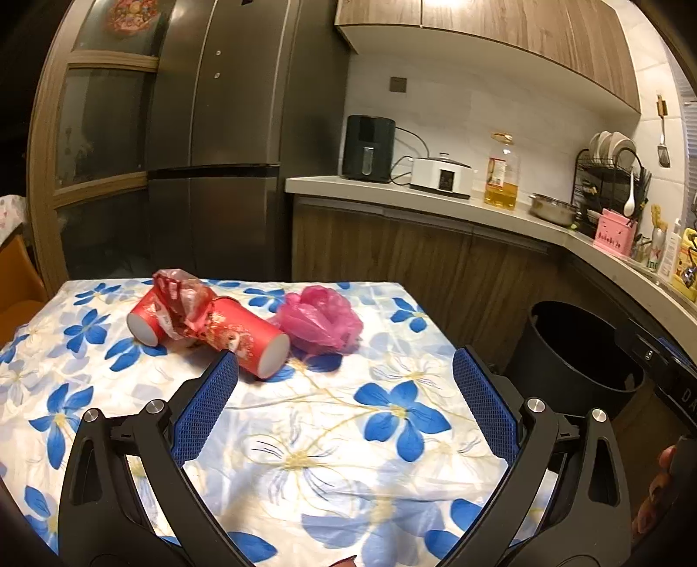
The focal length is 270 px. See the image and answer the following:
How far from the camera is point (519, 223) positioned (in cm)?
68.4

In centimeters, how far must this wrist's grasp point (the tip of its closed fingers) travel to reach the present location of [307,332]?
13.6

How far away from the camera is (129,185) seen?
84.4cm

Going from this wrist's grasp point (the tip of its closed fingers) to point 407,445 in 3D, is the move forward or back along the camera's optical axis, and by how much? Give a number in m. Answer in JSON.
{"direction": "forward", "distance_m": 0.065}

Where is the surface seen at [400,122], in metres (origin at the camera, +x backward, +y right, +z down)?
(-1.151, 0.275, -0.777)

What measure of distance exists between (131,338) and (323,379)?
25.5 cm

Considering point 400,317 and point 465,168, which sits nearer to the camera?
point 400,317

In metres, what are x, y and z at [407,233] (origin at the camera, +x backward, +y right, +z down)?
(-0.819, 0.196, -0.142)

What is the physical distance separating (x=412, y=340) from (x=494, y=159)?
98.1 centimetres

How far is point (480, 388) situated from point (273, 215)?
0.839m

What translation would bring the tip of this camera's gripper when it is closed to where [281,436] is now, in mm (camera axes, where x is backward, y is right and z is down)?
(-58, -54, 98)

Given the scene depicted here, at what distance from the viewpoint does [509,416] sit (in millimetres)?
61

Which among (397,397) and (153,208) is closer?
(397,397)

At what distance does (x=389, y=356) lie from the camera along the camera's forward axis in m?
0.324

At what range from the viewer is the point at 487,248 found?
76.0 centimetres

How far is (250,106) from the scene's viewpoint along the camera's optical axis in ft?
2.168

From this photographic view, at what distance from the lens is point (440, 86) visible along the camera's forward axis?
1.023m

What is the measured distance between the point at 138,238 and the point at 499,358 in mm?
1719

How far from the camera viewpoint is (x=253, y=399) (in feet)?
0.725

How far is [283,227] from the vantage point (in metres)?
0.900

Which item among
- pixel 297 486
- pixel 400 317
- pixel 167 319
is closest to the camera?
pixel 297 486

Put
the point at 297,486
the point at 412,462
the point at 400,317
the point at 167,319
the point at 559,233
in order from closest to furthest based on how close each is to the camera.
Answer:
1. the point at 297,486
2. the point at 412,462
3. the point at 167,319
4. the point at 400,317
5. the point at 559,233

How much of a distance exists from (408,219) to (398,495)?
2.484 ft

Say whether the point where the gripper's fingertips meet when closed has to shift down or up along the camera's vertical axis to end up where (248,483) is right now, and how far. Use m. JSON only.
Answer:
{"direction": "down", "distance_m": 0.119}

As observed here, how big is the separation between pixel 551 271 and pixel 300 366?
0.878 meters

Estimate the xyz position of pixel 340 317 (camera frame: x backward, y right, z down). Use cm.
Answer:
(-30.8, -0.7, 4.6)
